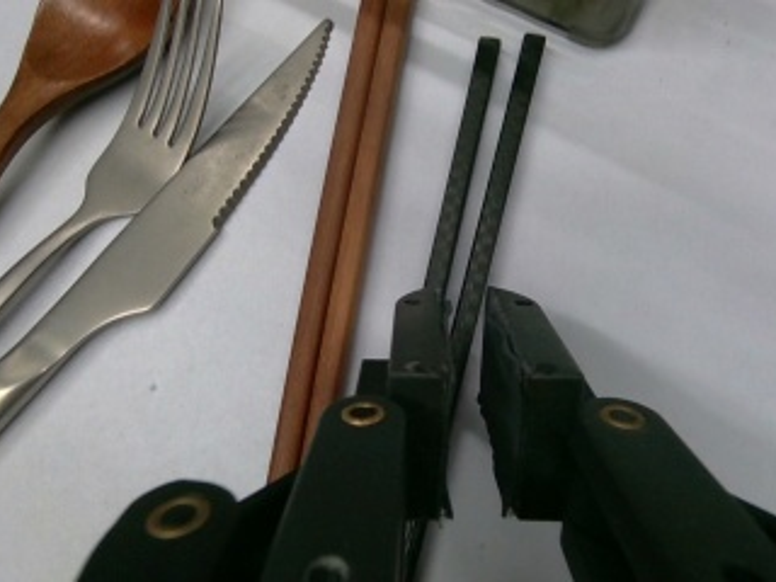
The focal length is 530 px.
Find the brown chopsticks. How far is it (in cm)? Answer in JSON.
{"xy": [350, 183], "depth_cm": 13.5}
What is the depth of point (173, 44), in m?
0.14
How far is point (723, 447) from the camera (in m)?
0.11
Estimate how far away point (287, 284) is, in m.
0.13
